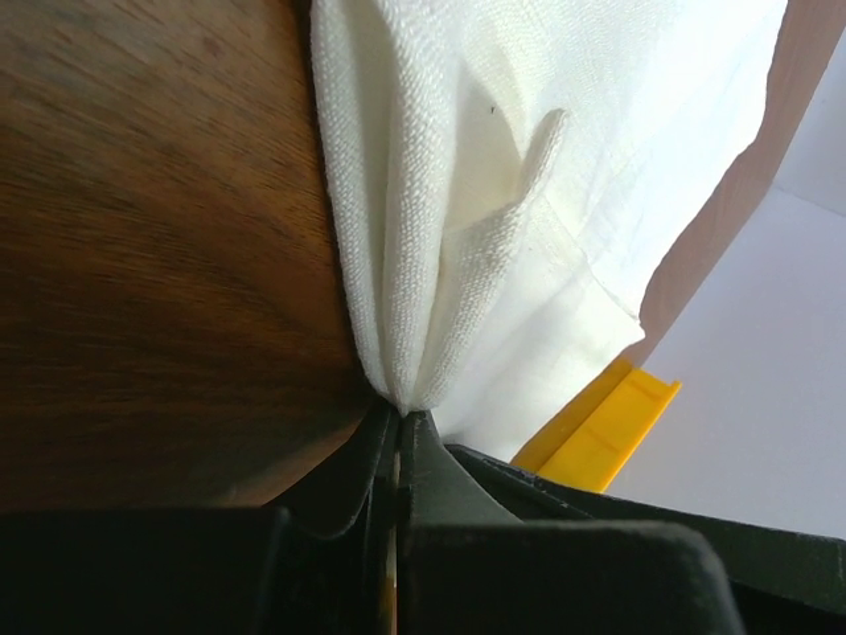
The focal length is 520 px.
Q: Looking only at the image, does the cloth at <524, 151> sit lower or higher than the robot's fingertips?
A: Higher.
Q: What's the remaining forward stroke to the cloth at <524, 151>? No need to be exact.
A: About 3 centimetres.
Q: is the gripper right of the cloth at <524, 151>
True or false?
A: false
